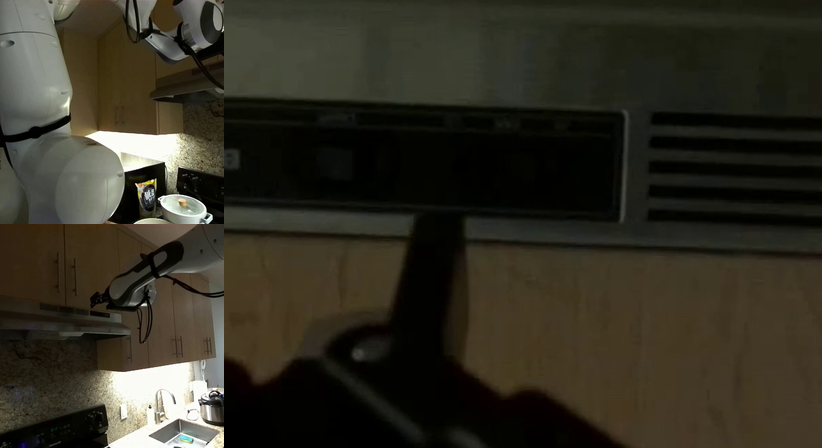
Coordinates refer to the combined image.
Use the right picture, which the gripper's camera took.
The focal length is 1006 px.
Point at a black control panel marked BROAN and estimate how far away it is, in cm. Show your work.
Location: (243, 153)
Edge pixels: (359, 210), (363, 103)
Apparent size = sqrt((363 - 359)^2 + (210 - 103)^2) = 107 px
Real size: about 2.9 cm
Distance from the camera = focal length * real size / apparent size = 1006 * 2.9 / 107 = 27.3 cm
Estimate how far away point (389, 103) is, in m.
0.272
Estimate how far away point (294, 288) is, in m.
0.281
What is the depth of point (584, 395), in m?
0.280
